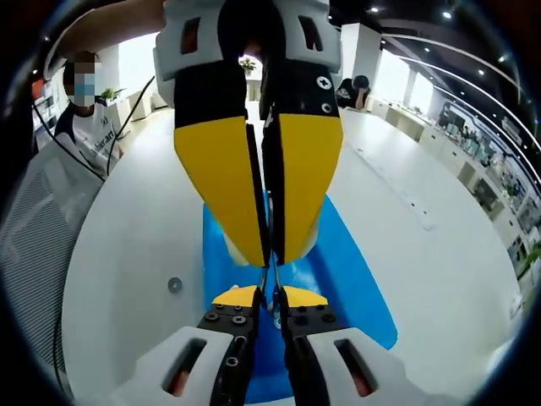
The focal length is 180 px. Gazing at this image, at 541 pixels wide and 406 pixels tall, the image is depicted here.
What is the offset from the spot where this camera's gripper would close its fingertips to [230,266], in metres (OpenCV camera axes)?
(-0.045, -0.005, 0.038)

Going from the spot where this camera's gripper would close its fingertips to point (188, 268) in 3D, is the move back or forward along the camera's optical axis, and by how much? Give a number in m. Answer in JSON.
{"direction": "forward", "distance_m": 0.035}

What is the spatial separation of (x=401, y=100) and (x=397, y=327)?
532.5 centimetres

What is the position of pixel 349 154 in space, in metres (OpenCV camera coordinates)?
(0.181, -0.123, 0.379)

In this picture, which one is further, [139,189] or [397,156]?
[397,156]

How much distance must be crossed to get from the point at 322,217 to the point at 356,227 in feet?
0.240

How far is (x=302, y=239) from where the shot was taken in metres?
0.056

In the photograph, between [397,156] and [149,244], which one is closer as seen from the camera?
[149,244]

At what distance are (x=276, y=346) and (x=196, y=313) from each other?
0.076 meters

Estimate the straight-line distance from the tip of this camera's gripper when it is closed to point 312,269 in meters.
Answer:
0.058

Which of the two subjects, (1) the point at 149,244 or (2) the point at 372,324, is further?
(1) the point at 149,244

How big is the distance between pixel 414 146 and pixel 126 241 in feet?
3.175

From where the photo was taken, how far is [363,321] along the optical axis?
0.363 feet

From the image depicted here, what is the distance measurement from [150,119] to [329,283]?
13.819 ft

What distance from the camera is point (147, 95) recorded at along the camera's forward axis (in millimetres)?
2744

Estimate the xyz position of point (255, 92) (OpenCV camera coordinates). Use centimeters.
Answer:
(-25.8, -176.7, 235.9)

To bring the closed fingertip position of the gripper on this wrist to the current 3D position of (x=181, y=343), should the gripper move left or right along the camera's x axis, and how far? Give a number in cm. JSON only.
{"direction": "left", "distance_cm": 3.7}

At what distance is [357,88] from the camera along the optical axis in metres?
1.522

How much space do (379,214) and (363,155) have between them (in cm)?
20.6

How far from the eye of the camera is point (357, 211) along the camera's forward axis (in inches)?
9.54

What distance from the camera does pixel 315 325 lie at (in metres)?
0.064

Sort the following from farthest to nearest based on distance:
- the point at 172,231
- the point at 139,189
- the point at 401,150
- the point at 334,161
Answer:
1. the point at 401,150
2. the point at 139,189
3. the point at 172,231
4. the point at 334,161

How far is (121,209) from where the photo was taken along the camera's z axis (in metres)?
0.202

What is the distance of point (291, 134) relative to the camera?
4.7cm

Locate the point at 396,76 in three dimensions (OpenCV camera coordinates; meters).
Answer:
(3.100, -3.266, 2.745)

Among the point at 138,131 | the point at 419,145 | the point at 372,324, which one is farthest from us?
the point at 138,131

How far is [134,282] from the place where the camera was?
0.444 feet
